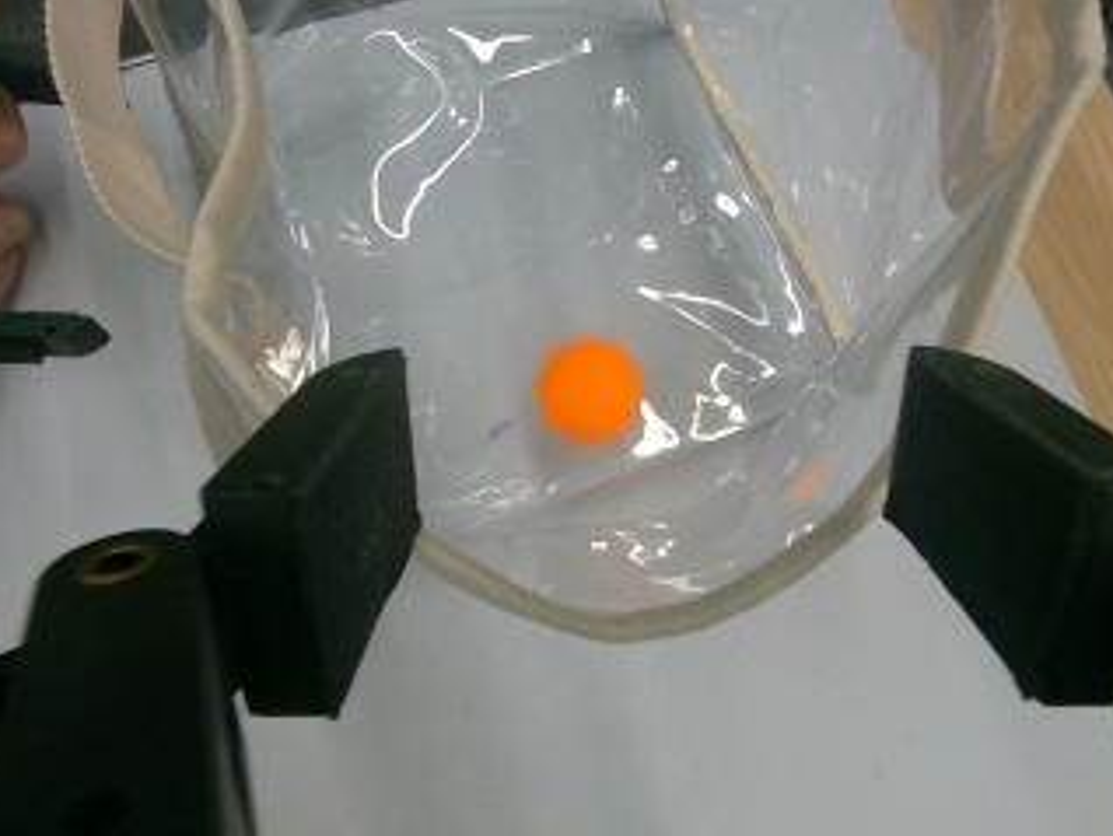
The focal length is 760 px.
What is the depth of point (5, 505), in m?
0.32
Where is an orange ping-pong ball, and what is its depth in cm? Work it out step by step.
Pixel: (589, 376)
Endpoints: (591, 337), (591, 442)
Size in pixels = 442 − 337 = 105 px
True size ≈ 4.5 cm
Distance from the camera = focal length × true size / size in pixels = 760 × 4.5 / 105 = 32.6 cm
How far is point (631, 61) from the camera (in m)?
0.36
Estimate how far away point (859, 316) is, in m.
0.33
